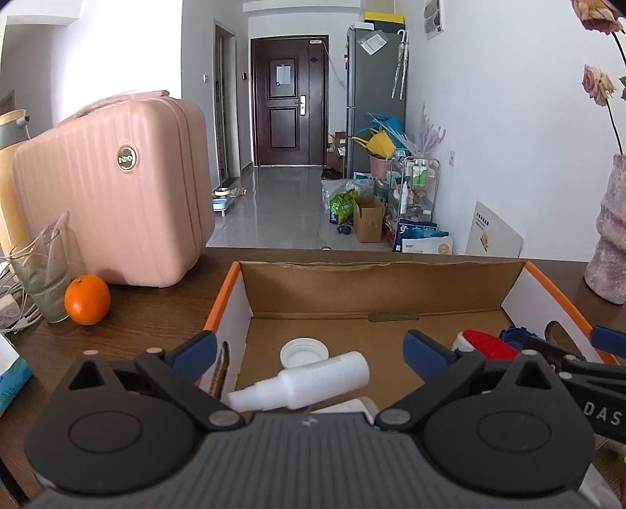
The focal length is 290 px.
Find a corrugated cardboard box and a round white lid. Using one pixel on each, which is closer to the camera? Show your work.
Corrugated cardboard box: at (368, 207), depth ≈ 205.6 cm
Round white lid: at (303, 351), depth ≈ 24.8 cm
Comparison: 24.8 < 205.6
Closer to the camera: round white lid
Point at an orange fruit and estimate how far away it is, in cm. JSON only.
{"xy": [88, 296], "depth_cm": 26.6}
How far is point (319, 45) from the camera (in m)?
3.517
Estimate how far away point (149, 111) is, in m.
0.235
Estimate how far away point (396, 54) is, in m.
2.166
